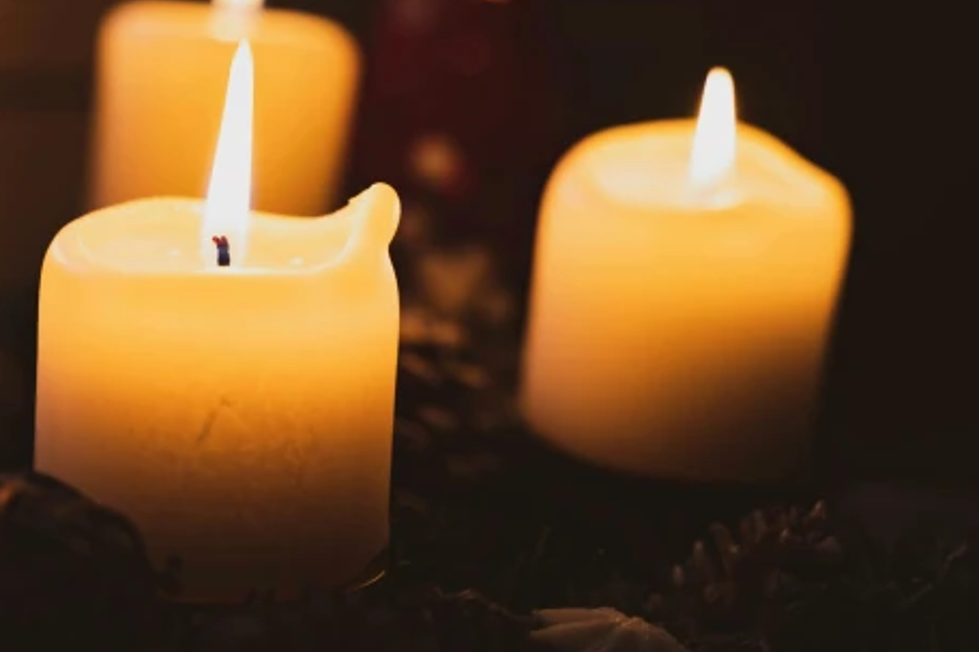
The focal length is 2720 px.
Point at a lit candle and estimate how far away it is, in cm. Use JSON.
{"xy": [228, 374], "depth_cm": 44.7}
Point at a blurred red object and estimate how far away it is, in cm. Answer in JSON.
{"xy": [464, 50], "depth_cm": 74.4}
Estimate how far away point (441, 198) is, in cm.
74.0
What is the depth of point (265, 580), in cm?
45.5
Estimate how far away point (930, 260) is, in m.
0.950
